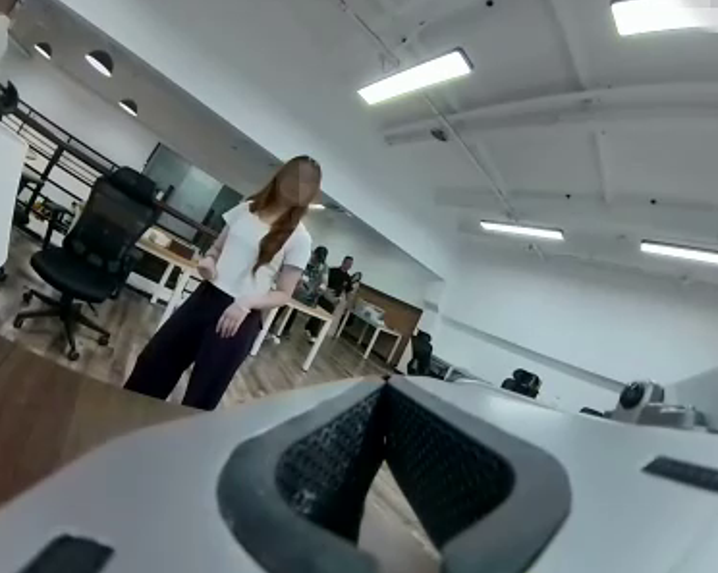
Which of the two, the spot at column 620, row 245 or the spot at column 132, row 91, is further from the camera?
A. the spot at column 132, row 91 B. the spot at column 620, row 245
A
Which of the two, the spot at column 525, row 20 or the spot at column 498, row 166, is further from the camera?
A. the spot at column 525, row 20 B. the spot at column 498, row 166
B
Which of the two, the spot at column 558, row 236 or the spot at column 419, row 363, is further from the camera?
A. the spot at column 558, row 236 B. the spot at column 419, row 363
B
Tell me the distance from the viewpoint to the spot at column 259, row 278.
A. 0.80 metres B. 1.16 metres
B
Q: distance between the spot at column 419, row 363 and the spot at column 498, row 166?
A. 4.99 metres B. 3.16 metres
B
